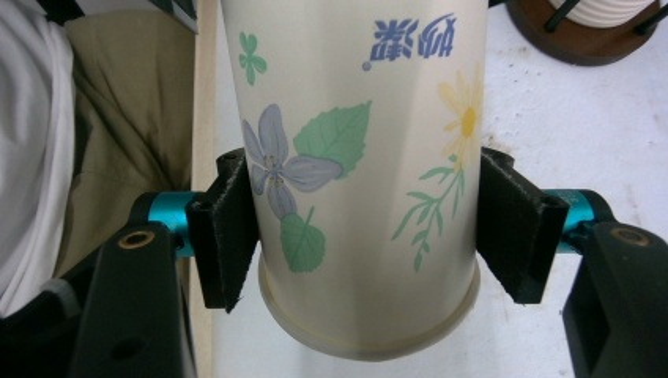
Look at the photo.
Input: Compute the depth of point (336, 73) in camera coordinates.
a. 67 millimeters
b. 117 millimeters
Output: a
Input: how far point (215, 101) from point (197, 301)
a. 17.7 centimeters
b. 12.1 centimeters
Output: b
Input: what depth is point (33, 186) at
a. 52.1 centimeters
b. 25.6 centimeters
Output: b
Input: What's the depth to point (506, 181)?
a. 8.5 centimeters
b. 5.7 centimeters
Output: a
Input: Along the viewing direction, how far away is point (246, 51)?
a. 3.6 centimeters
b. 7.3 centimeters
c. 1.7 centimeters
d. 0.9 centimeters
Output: b
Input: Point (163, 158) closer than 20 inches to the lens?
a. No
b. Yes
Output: b
